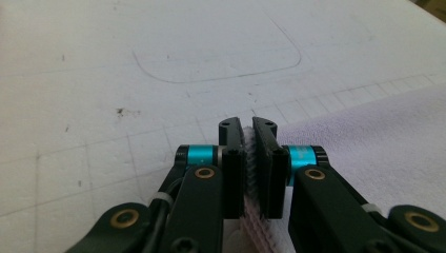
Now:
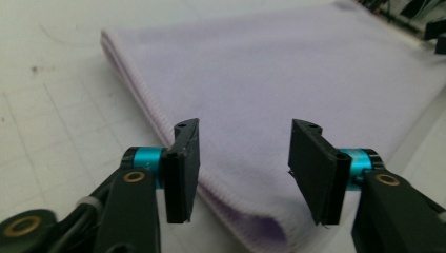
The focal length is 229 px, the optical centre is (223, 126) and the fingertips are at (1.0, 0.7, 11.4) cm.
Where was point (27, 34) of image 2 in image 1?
[119, 63]
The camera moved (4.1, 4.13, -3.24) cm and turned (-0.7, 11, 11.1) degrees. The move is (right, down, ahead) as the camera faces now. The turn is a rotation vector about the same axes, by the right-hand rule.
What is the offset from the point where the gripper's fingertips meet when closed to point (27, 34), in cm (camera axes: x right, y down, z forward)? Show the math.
Same point in image 1: (119, 63)
Lens distortion: small
Without the rotation = (119, 63) rotated by (0.7, -11, -11.1) degrees = (47, 81)
Disparity in y = 81 - 34 = 47 px
Pixels from centre = 81 - 126 = -45 px
Depth = (focal length * move down - pixels from centre * move ahead) / disparity = (229 * 4.13 - (-45) * (-3.24)) / 47 = (945.77 - 145.8) / 47 = 799.97 / 47 = 17.0 cm
Right of the camera = (x - centre x) * depth / focal length = (27 - 223) * 17.0 / 229 = -14.6 cm
Down from the camera = (y - centre y) * depth / focal length = (34 - 126) * 17.0 / 229 = -6.8 cm
Offset = (right, down, depth) - fingertips = (-14.6, -6.8, 17.0) - (1.0, 0.7, 11.4) = (-15.6, -7.5, 5.6) cm
Between the fingers? no
